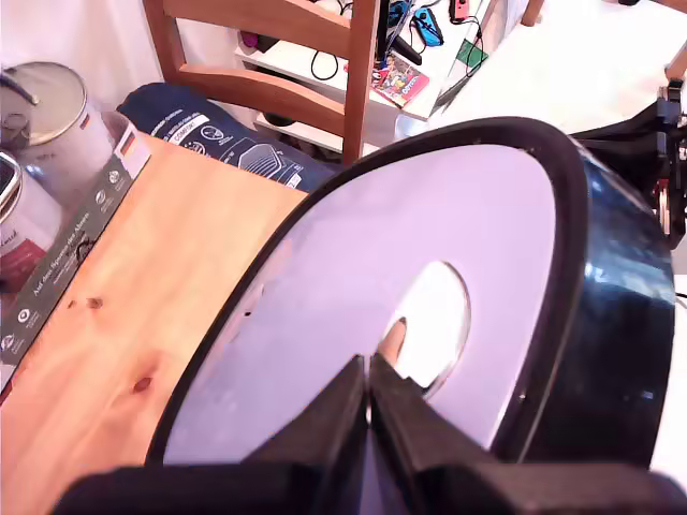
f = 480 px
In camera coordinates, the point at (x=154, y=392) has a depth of 45 centimeters.
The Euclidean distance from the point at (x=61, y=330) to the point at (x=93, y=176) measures 16 centimeters.
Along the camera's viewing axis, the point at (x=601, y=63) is 101 centimeters out.
